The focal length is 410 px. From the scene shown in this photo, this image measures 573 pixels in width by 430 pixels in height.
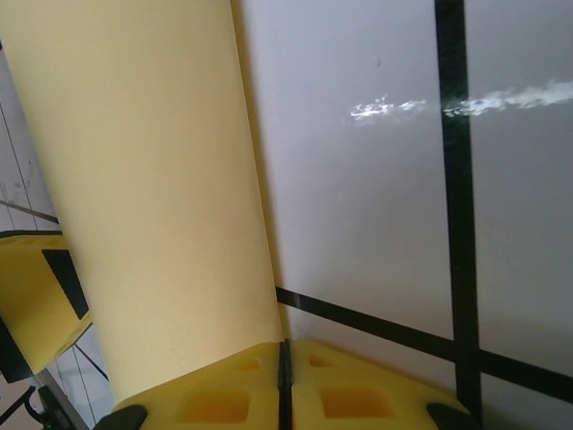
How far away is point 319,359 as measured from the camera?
0.263 feet

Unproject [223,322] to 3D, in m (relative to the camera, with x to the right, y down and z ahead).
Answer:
(-0.014, 0.024, 0.092)

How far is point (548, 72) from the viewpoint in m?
0.05

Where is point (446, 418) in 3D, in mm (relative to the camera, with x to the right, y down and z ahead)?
(23, 29, 59)

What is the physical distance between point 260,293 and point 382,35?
5.9 cm

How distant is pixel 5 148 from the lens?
0.944ft

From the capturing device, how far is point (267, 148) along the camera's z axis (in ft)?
0.28

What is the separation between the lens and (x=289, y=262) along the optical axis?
89mm

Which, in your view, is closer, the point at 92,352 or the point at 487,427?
the point at 487,427

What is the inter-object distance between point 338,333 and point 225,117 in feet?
0.16

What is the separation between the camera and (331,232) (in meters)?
0.08

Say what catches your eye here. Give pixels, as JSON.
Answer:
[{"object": "paper", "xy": [132, 165]}]

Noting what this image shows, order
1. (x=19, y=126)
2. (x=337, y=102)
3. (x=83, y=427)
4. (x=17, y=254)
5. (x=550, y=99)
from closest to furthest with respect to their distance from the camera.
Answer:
(x=550, y=99) < (x=337, y=102) < (x=17, y=254) < (x=19, y=126) < (x=83, y=427)

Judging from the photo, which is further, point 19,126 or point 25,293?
point 19,126

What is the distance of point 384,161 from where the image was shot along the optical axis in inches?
2.57

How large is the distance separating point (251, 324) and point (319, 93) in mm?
53

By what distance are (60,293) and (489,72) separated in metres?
0.15

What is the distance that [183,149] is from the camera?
0.272 ft
